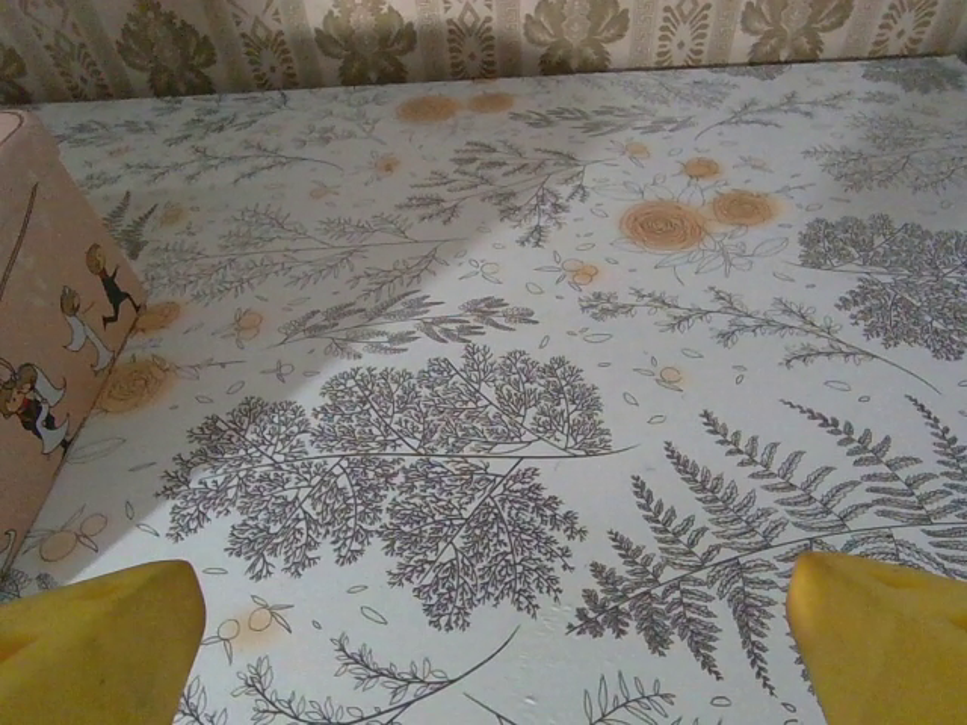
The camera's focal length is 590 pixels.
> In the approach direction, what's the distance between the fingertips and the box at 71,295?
142 mm
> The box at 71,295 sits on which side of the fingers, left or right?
left
